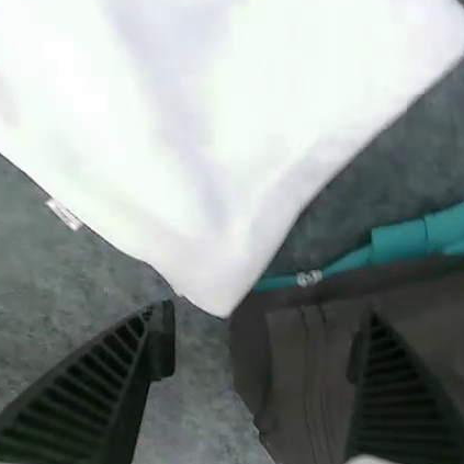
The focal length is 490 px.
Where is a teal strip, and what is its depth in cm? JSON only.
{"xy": [460, 229], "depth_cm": 19.6}
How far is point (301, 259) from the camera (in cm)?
21.1
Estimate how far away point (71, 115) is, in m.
0.18
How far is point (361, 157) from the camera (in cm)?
19.4
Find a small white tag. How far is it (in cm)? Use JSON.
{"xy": [66, 214], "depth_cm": 19.9}
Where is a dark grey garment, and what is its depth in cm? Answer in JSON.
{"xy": [416, 302], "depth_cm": 18.2}
